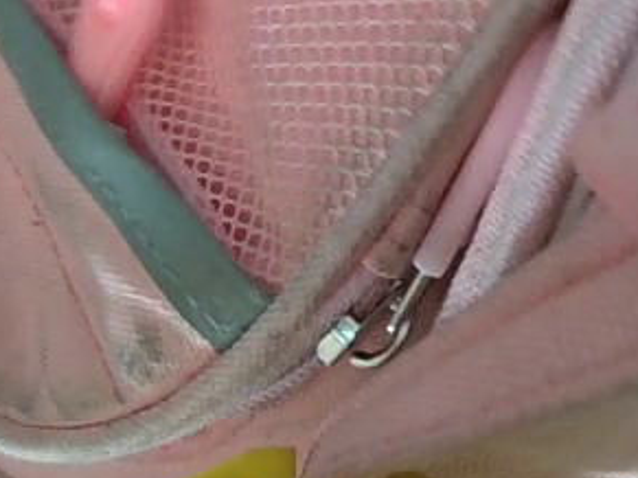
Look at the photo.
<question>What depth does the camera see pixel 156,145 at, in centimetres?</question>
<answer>Roughly 11.4cm</answer>
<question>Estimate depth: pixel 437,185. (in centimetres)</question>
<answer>Roughly 9.6cm</answer>
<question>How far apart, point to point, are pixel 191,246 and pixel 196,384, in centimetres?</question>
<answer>Roughly 1.9cm</answer>
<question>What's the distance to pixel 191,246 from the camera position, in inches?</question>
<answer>Roughly 4.3in</answer>
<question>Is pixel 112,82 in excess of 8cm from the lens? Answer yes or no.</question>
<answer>Yes</answer>
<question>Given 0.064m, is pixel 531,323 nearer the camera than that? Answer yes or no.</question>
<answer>No</answer>
